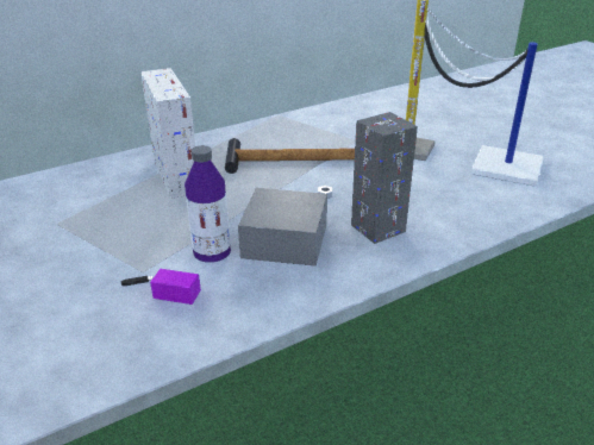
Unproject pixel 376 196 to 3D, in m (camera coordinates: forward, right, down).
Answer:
(1.018, 0.129, -0.041)

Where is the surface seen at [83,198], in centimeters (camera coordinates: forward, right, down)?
(120.1, -40.1, -4.5)

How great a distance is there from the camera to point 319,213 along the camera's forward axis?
1.026m

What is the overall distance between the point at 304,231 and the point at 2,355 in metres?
0.458

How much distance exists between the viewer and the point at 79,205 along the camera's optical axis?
1179 millimetres

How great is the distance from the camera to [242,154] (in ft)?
4.282

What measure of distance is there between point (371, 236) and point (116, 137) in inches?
34.23

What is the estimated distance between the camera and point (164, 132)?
1125 millimetres

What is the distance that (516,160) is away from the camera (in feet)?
4.242

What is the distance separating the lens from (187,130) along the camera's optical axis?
44.82 inches

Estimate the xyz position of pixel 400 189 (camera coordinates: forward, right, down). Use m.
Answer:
(1.036, 0.171, -0.054)

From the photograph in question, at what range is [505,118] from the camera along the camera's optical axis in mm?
1509

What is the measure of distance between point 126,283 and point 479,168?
72.3cm

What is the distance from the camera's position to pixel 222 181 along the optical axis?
3.191ft

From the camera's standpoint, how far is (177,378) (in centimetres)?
81.2
